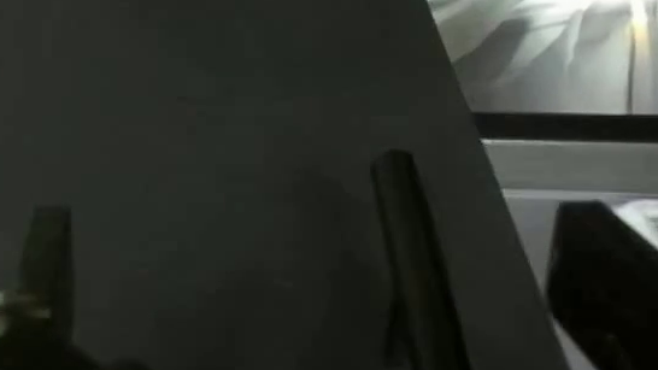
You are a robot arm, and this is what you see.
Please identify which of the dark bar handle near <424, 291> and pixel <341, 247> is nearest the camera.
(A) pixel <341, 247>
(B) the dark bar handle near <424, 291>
(B)
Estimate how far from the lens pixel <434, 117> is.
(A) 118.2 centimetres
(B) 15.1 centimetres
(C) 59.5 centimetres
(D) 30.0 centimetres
(D)
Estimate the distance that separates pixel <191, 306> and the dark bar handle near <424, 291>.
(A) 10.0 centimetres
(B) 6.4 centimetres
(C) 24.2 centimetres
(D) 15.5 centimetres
(B)
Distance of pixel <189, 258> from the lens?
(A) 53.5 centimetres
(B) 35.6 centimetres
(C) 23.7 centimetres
(C)
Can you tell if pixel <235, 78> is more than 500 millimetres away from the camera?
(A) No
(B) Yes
(A)
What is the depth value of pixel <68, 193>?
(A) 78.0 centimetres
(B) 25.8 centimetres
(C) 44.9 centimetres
(B)
